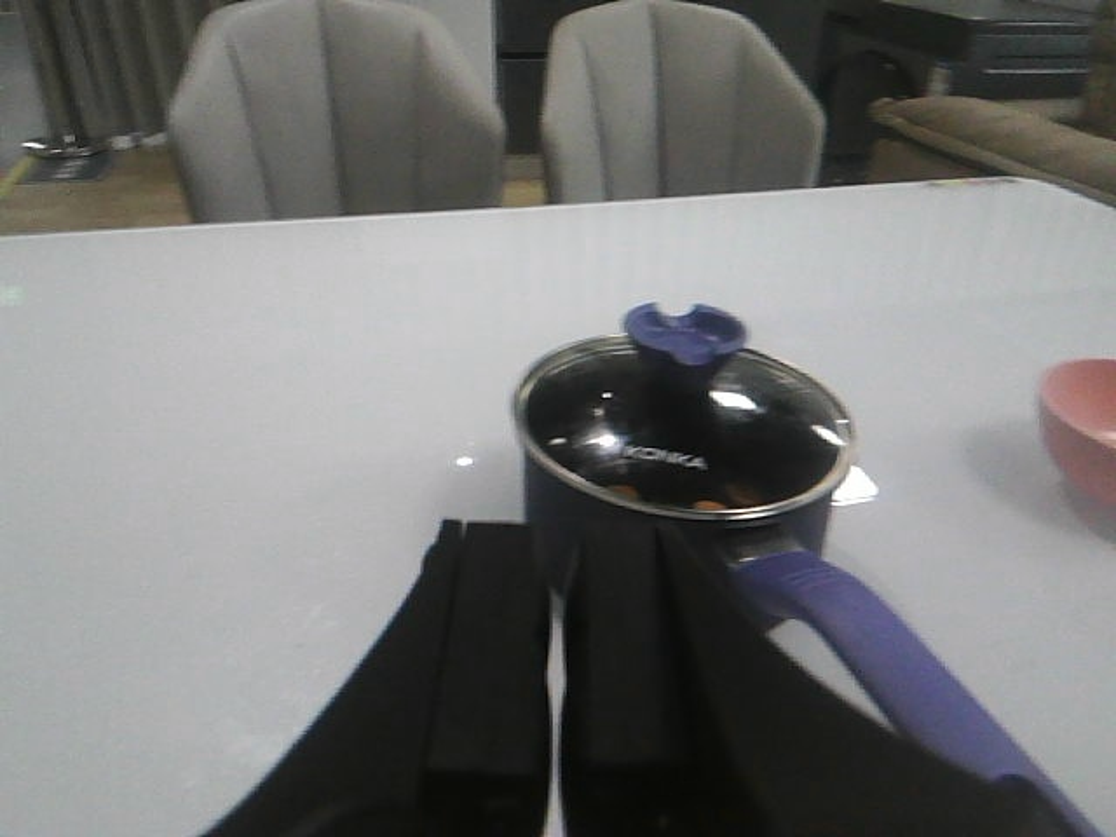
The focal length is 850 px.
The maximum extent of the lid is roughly 166mm.
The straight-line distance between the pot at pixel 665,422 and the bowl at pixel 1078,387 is 312mm.
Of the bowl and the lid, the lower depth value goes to the lid.
